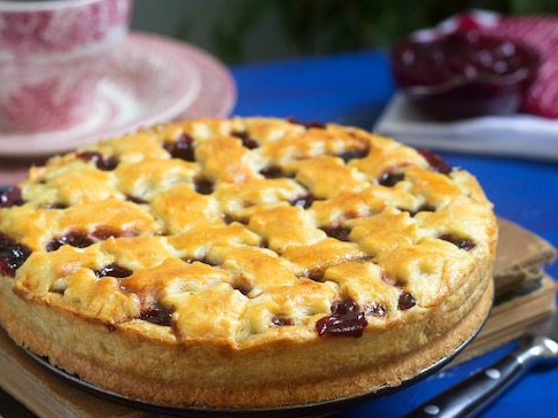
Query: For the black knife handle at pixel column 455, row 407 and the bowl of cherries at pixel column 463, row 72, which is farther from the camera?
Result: The bowl of cherries
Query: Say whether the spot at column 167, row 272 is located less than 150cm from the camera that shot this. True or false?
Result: True
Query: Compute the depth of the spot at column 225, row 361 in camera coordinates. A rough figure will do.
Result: 66cm
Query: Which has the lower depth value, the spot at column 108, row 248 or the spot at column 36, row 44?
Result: The spot at column 108, row 248
